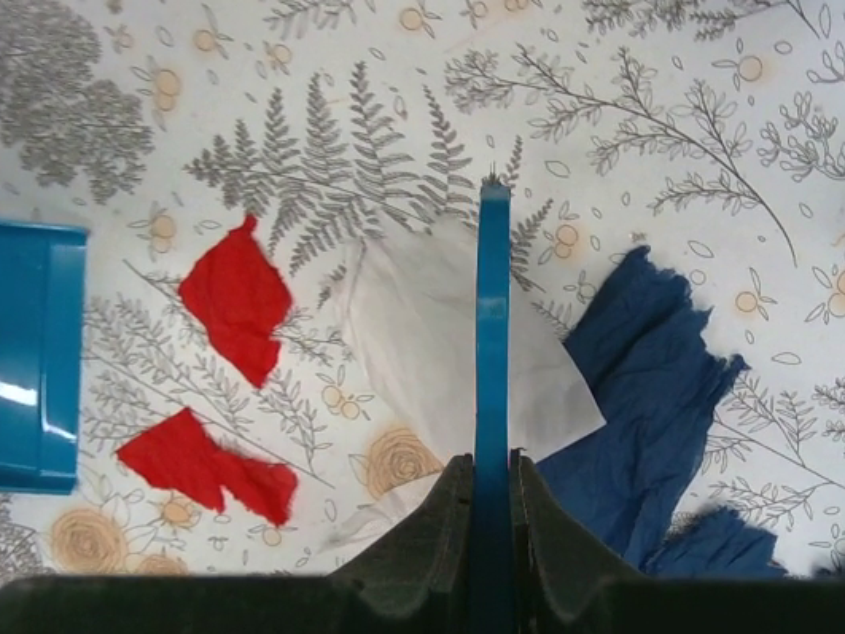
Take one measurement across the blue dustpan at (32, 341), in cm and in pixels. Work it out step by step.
Physical span ≈ 12.7 cm
Edge pixels: (26, 491), (38, 225)
Span in the image = √((38 − 26)² + (491 − 225)²) = 266 px
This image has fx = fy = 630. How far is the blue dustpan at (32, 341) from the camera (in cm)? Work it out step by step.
Depth = focal length × physical span ÷ span in the image = 630 × 12.7 ÷ 266 = 30.1 cm
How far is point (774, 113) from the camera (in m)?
0.241
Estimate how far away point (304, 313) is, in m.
0.276
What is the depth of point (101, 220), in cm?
27.7
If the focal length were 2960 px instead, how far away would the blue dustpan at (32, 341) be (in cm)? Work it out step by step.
Depth = focal length × physical span ÷ span in the image = 2960 × 12.7 ÷ 266 = 141.3 cm
